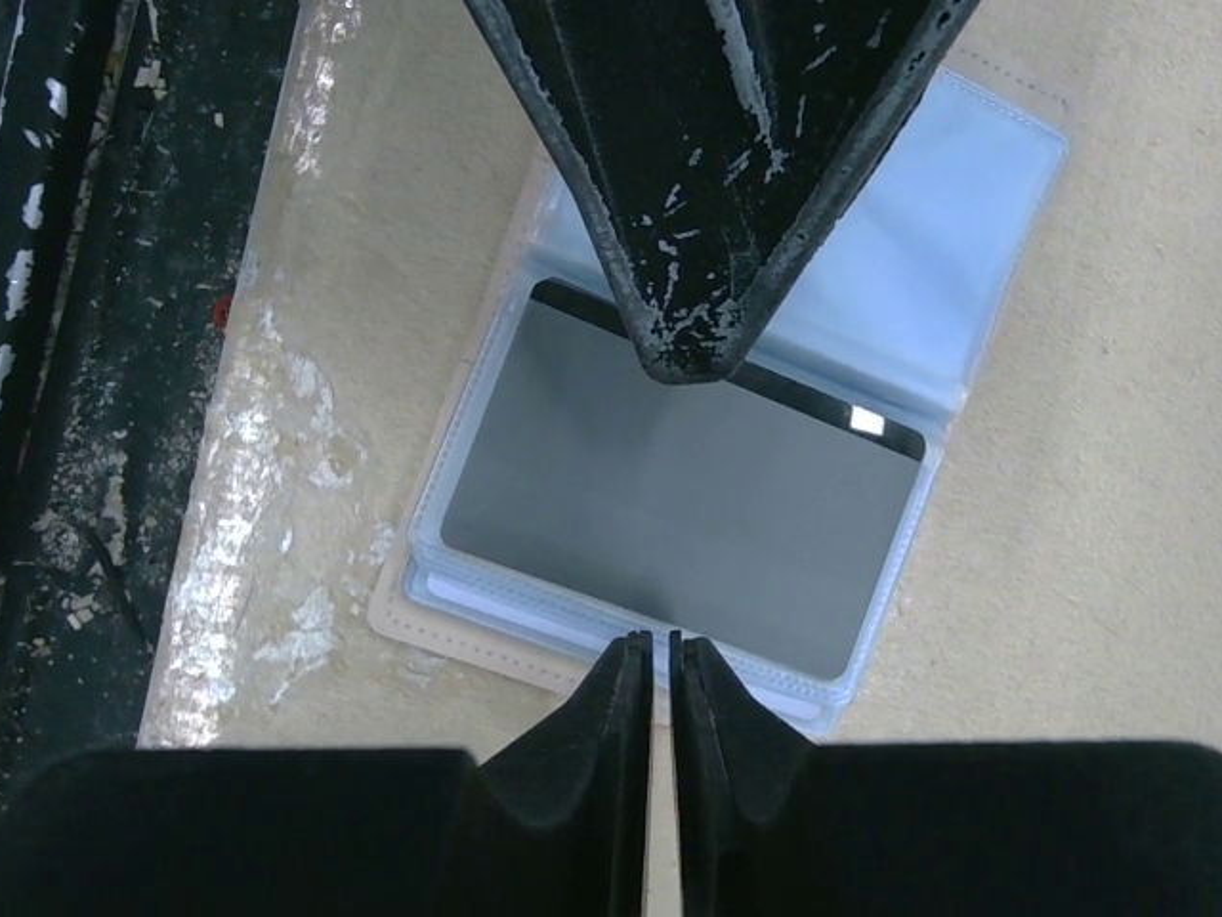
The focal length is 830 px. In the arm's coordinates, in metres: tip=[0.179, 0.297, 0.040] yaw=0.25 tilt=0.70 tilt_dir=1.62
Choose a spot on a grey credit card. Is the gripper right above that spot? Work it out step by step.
Grey credit card: pixel (701, 501)
Going straight down, the gripper lands at: (648, 586)
Gap right in the image ≈ 0.011 m
Gap up in the image ≈ 0.017 m
Image right, in the arm's axes = (cos(yaw), sin(yaw)) = (cos(0.25), sin(0.25)) = (0.969, 0.247)
Image up, in the arm's axes = (-sin(yaw), cos(yaw)) = (-0.247, 0.969)
Move = gap right × image right + gap up × image up = 0.011 × (0.969, 0.247) + 0.017 × (-0.247, 0.969) = (0.006, 0.019) m
Target = tip + move = (0.179, 0.297) + (0.006, 0.019) = (0.185, 0.316) m
Length of the move = √(0.006² + 0.019²) = 0.01992 m
Lined up (within 0.02 m)? 0.01992 < 0.02, so yes
